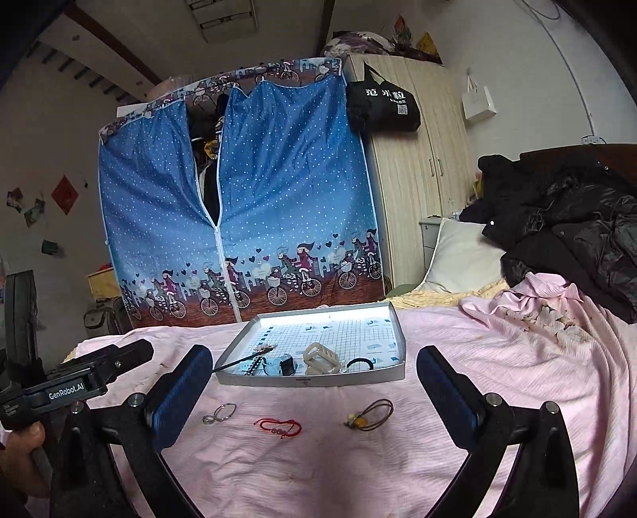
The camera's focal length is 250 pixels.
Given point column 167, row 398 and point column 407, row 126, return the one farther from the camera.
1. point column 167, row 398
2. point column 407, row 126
2. point column 407, row 126
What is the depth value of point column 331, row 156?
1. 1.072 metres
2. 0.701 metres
1. 1.072 metres
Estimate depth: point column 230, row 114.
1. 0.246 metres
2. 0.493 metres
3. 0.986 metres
3. 0.986 metres
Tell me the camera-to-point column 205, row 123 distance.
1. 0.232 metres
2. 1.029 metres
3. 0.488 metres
2. 1.029 metres
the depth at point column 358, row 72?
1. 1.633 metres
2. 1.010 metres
2. 1.010 metres
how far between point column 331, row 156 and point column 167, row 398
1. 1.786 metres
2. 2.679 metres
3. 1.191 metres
3. 1.191 metres
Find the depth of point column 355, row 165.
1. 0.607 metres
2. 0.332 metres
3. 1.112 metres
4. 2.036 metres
3. 1.112 metres
